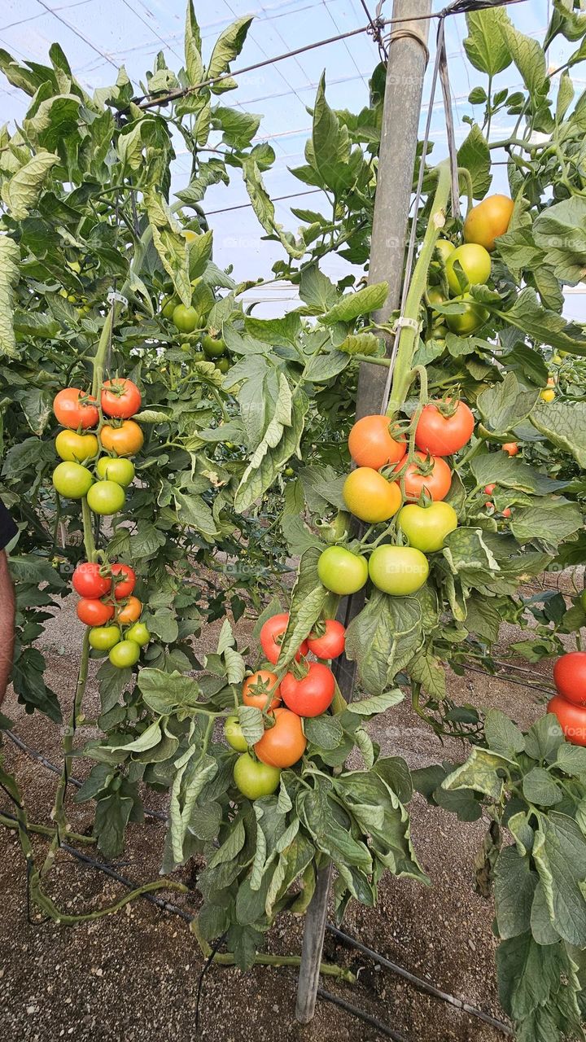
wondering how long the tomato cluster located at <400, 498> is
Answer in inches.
9.4
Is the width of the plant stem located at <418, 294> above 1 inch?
No.
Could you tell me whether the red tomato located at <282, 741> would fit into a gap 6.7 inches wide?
Yes.
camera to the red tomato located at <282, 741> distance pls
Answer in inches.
30.2
